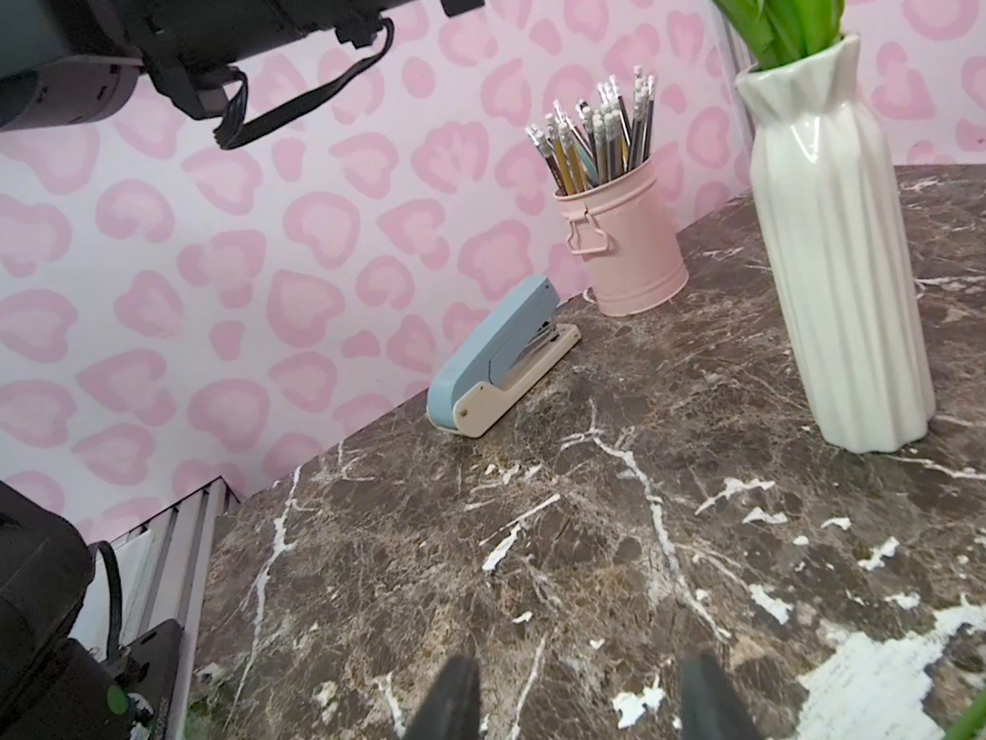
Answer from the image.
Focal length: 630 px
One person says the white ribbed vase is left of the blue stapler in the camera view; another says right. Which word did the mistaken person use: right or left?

left

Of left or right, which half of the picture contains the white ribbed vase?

right

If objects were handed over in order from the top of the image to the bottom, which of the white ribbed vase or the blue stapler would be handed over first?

the white ribbed vase

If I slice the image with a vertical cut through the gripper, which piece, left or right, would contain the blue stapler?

left

